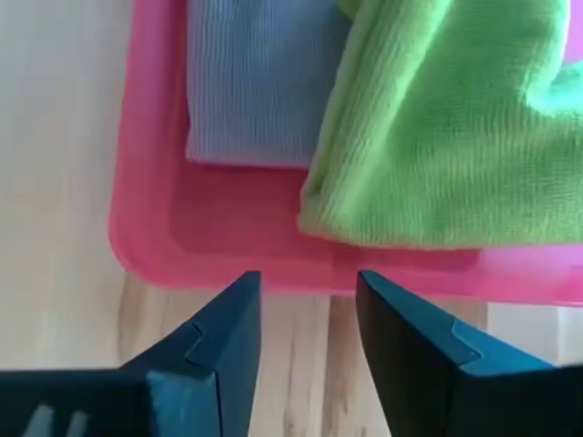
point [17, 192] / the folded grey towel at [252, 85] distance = 117 millimeters
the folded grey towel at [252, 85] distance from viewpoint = 183 millimeters
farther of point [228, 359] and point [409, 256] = point [409, 256]
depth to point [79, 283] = 174 millimeters
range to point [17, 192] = 172 millimeters
